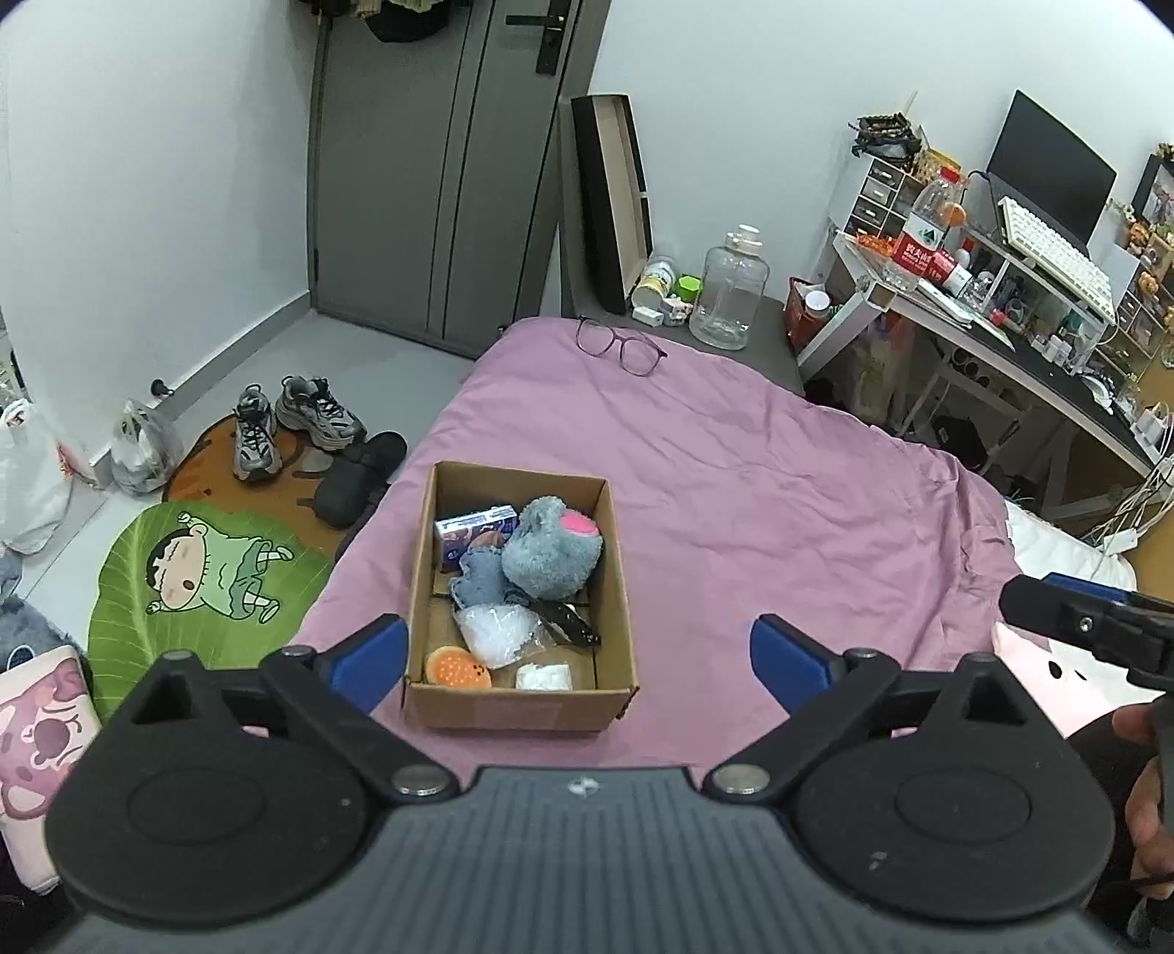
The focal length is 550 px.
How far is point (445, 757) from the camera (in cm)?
36.9
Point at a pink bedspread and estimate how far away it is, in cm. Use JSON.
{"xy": [756, 501], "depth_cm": 63.2}
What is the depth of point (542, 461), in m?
0.609
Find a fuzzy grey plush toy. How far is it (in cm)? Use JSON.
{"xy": [552, 551], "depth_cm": 41.9}
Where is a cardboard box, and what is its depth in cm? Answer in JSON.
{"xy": [458, 488], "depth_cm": 46.7}
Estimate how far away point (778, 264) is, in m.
1.158
